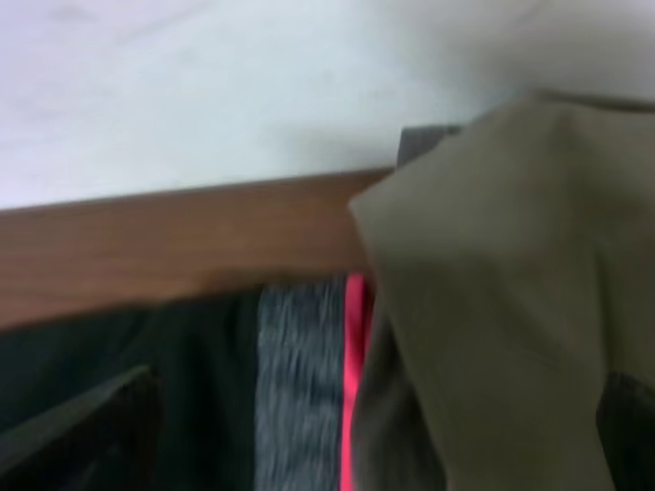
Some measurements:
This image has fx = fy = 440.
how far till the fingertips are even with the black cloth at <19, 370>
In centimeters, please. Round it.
10 centimeters.
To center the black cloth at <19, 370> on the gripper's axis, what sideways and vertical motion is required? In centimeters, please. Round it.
Left: 18 centimeters; down: 7 centimeters.
